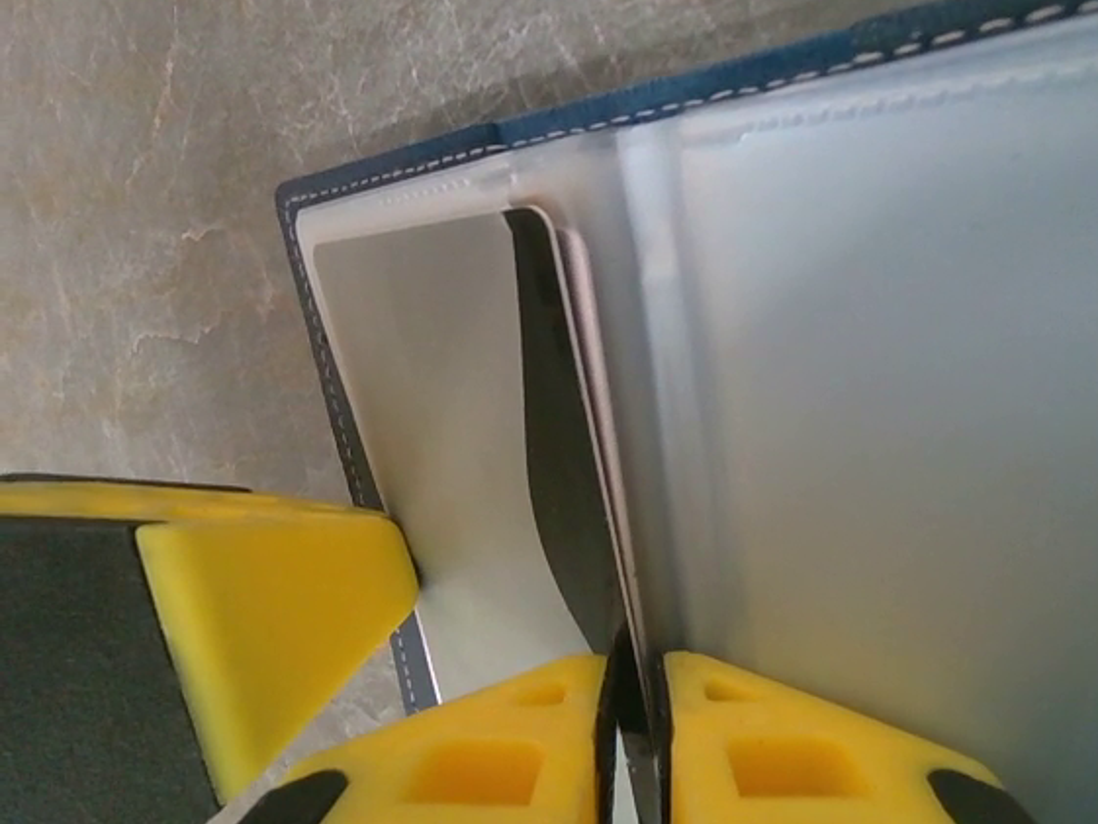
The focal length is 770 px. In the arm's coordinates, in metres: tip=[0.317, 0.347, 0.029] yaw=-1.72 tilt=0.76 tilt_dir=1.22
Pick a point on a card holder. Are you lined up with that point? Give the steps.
Card holder: at (881, 425)
Spot straight below the gripper: (637, 686)
Gap right in the image ≈ 0.025 m
Gap up in the image ≈ 0.039 m
Image right, in the arm's axes = (cos(yaw), sin(yaw)) = (cos(-1.72), sin(-1.72)) = (-0.149, -0.989)
Image up, in the arm's axes = (-sin(yaw), cos(yaw)) = (0.989, -0.149)
Move = gap right × image right + gap up × image up = 0.025 × (-0.149, -0.989) + 0.039 × (0.989, -0.149) = (0.035, -0.031) m
New position = tip + move = (0.317, 0.347) + (0.035, -0.031) = (0.352, 0.316) m
Length of the move = √(0.035² + (-0.031)²) = 0.047 m
Lined up (within 0.02 m)? 0.047 ≥ 0.02, so no
